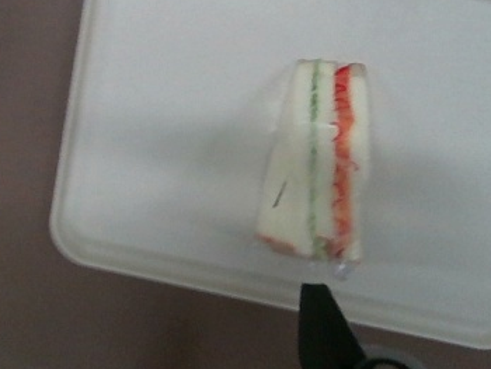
The real-world width of the sandwich is close to 0.07 m.
At full length, the sandwich measures close to 0.15 m.
In this image, the depth of the tray is roughly 0.40 m.
